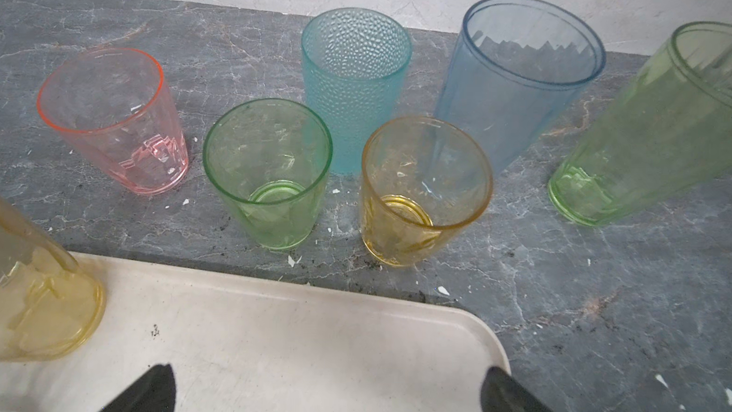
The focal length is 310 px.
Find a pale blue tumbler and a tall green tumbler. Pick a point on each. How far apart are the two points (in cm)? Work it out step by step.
Pale blue tumbler: at (501, 94), depth ≈ 18.3 cm
Tall green tumbler: at (703, 111), depth ≈ 17.9 cm
Gap in the image plane ≈ 11.4 cm
Depth gap = 18.3 - 17.9 = 0.4 cm
Total distance = √(gap in the image plane² + depth gap²) = √(11.4² + 0.4²) = 11.4 cm
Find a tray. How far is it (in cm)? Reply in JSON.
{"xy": [327, 383], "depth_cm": 21.7}
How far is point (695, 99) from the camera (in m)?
0.181
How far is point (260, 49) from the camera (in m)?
0.391
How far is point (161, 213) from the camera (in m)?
0.278
